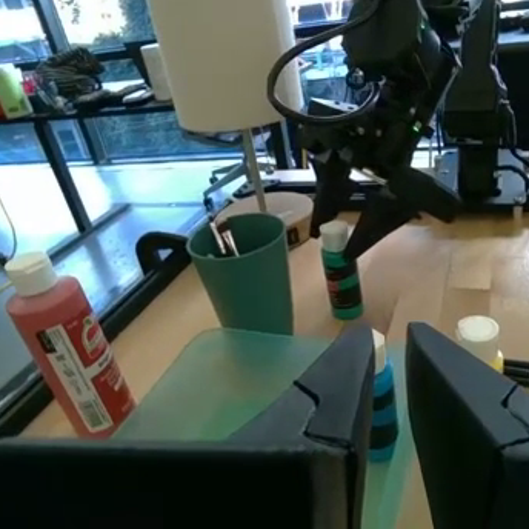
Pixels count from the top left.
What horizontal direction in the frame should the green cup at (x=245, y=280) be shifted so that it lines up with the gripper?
Right.

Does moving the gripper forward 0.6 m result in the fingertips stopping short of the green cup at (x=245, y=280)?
No.

